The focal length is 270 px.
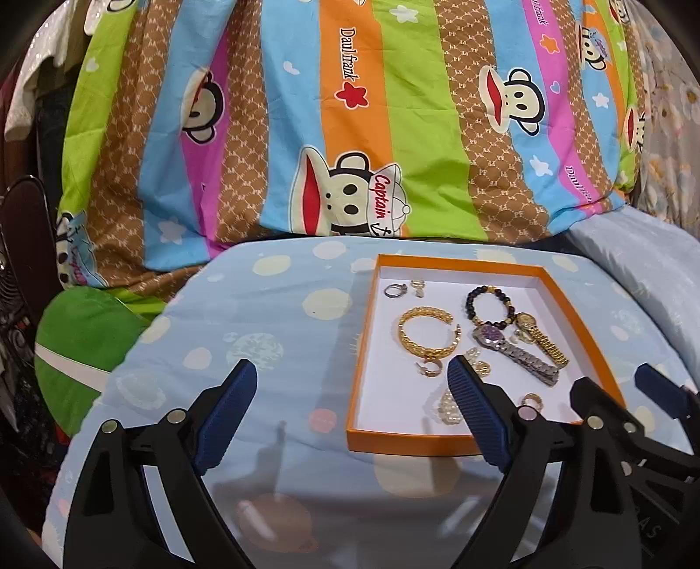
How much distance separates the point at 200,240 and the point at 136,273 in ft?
0.516

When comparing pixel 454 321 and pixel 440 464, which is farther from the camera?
pixel 454 321

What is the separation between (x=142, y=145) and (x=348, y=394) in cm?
50.3

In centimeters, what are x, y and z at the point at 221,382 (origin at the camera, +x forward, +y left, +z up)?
(19.0, 10.4, -7.9)

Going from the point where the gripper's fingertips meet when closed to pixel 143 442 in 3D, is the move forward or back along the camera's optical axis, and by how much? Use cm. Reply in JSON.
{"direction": "back", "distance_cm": 8.1}

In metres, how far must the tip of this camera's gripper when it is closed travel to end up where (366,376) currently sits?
0.074

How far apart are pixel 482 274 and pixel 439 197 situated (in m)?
0.241

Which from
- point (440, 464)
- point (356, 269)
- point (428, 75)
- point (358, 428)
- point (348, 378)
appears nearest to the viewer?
point (440, 464)

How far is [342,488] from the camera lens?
124 mm

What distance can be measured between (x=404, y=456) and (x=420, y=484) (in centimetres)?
2.2

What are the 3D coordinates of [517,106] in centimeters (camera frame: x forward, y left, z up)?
(43.8, -39.6, 42.0)

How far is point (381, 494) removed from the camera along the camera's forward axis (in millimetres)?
120

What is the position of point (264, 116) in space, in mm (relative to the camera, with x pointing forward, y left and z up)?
(444, 170, 336)

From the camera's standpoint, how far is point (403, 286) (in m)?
0.282

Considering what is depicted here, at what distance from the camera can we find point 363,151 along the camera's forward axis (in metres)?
0.450

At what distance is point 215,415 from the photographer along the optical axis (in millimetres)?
66

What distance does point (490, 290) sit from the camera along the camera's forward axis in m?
0.275

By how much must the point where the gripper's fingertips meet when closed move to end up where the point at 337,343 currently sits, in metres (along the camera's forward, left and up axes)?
(0.096, 0.010, -0.016)

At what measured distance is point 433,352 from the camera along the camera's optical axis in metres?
0.203

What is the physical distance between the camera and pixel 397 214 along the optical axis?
47.2 cm

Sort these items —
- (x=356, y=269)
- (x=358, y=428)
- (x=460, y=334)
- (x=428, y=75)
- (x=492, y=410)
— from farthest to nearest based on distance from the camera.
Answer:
(x=428, y=75)
(x=356, y=269)
(x=460, y=334)
(x=358, y=428)
(x=492, y=410)

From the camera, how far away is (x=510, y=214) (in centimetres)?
42.1

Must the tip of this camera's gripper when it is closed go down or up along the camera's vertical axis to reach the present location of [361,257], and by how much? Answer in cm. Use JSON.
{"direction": "up", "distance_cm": 7.0}

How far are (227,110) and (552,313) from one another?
2.291ft

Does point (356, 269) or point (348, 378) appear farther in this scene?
point (356, 269)

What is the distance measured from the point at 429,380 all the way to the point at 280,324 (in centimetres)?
14.4

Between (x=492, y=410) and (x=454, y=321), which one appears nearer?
(x=492, y=410)
